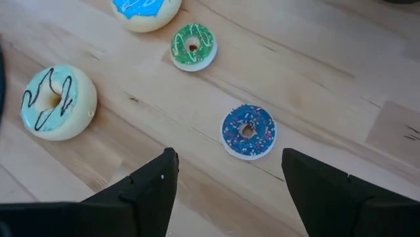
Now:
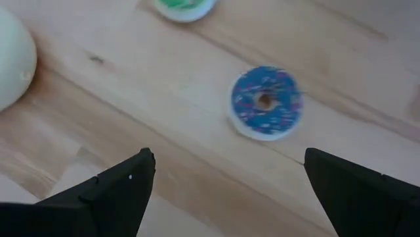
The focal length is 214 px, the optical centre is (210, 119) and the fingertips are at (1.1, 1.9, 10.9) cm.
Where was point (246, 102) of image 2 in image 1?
[232, 132]
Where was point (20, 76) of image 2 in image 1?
[88, 113]
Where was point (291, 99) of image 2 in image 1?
[265, 129]
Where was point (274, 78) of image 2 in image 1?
[253, 114]
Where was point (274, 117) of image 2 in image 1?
[251, 143]
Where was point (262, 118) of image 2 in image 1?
[242, 143]
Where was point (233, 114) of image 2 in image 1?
[223, 141]
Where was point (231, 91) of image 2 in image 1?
[222, 124]
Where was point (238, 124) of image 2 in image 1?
[227, 148]
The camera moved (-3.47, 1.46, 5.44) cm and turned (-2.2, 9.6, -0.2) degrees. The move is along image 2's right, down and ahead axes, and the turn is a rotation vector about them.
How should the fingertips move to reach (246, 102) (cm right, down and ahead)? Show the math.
In image 1: (232, 132)
Lens distortion: small
Corrected for the turn = (232, 132) rotated by (2.2, -9.6, 0.2) degrees = (196, 124)
Shift in x = 196 − 246 = -50 px
Pixels from centre = 196 − 210 = -14 px
Depth = (focal length × move right − pixels from centre × move ahead) / shift = (214 × (-3.47) − (-14) × 5.44) / (-50) = (-742.58 − (-76.16)) / (-50) = -666.42 / (-50) = 13.3 cm
Right of the camera = (x − centre x) × depth / focal length = (246 − 210) × 13.3 / 214 = 2.2 cm
Down from the camera = (y − centre y) × depth / focal length = (102 − 119) × 13.3 / 214 = -1.1 cm
Offset = (right, down, depth) − fingertips = (2.2, -1.1, 13.3) − (1.1, 1.9, 10.9) = (1.1, -3.0, 2.4) cm
Would closing now pinch that exact spot? no
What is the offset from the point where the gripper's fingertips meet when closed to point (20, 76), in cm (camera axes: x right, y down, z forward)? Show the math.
In image 1: (88, 113)
Lens distortion: small
Corrected for the turn = (88, 113) rotated by (2.2, -9.6, 0.2) degrees = (35, 103)
Shift in y = 103 − 76 = 27 px
Pixels from centre = 103 − 119 = -16 px
Depth = (focal length × move down − pixels from centre × move ahead) / shift = (214 × 1.46 − (-16) × 5.44) / 27 = (312.44 − (-87.04)) / 27 = 399.48 / 27 = 14.8 cm
Right of the camera ≈ -13.3 cm
Down from the camera ≈ -3.1 cm
Offset = (right, down, depth) − fingertips = (-13.3, -3.1, 14.8) − (1.1, 1.9, 10.9) = (-14.4, -5.0, 3.9) cm
Would closing now pinch that exact spot? no
